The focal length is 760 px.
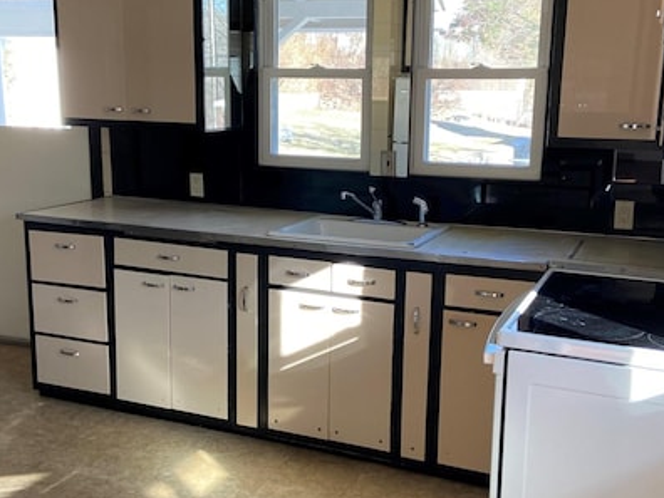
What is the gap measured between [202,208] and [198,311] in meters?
0.64

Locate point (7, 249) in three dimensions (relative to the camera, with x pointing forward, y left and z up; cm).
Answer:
(434, 185, 0)

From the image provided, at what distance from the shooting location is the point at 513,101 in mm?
3169

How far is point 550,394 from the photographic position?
1.87 metres

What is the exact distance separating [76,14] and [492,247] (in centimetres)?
219

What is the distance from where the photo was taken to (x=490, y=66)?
3173 millimetres

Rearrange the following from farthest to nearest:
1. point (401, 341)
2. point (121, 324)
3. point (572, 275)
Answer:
point (121, 324), point (401, 341), point (572, 275)

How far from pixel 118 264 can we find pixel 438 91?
160cm

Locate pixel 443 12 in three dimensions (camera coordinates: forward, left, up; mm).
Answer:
(3219, -475, 1006)

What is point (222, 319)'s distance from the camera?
126 inches

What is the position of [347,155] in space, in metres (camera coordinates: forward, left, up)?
(3.50, -0.07, 0.43)

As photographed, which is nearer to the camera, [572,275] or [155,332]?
[572,275]

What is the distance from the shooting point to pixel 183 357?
3323mm

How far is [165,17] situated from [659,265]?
2271 mm

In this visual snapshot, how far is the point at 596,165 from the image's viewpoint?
3.05 m

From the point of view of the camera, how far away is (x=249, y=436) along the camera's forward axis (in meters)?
3.27

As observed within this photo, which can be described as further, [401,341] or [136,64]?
[136,64]

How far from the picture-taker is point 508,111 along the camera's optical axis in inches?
125

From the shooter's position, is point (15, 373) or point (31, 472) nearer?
point (31, 472)

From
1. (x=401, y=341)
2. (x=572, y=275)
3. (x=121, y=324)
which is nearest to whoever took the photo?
(x=572, y=275)

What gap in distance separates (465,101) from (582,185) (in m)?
0.61

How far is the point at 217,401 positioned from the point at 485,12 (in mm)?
2000

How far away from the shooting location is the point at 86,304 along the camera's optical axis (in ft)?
11.4
